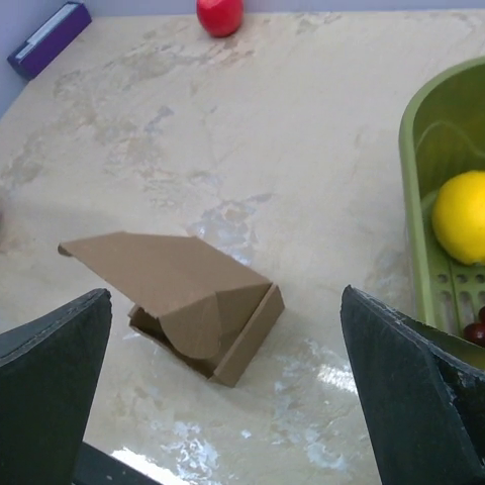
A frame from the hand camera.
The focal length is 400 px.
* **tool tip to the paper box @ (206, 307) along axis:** 6.4 centimeters
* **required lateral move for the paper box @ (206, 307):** left
